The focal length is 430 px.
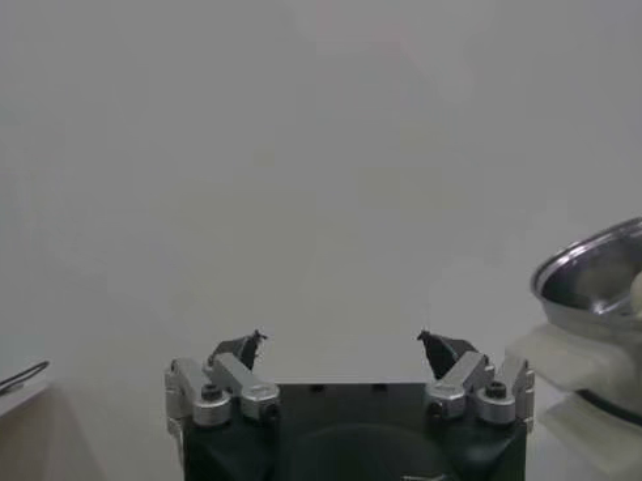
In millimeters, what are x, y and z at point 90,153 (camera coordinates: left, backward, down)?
(335, -622, -126)

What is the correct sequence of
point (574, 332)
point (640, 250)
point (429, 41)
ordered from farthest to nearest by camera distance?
1. point (429, 41)
2. point (640, 250)
3. point (574, 332)

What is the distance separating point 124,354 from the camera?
0.657 metres

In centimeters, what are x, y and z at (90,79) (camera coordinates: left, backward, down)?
(32.9, -60.9, -23.0)

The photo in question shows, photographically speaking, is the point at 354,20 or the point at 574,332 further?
the point at 354,20

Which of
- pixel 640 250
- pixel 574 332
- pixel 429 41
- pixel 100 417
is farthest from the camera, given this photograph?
pixel 100 417

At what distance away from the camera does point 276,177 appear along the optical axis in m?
0.612

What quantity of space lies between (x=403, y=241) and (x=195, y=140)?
329mm

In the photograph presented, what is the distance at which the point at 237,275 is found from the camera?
24.89 inches

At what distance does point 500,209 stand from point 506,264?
0.261ft

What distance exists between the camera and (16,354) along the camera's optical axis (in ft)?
2.190

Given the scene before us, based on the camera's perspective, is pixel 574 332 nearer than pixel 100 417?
Yes

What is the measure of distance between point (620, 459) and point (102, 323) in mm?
649

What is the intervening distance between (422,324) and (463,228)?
15.2 centimetres

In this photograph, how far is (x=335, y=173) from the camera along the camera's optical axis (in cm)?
60.8

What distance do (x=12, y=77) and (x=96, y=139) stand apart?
0.150m

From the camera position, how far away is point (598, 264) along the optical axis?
1.311 feet

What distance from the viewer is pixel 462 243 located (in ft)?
2.015

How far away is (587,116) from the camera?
1.937ft

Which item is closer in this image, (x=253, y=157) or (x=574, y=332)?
(x=574, y=332)

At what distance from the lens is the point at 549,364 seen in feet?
0.936

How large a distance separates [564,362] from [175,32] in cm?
60.6

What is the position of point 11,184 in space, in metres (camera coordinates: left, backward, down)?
(0.463, -0.634, -0.083)
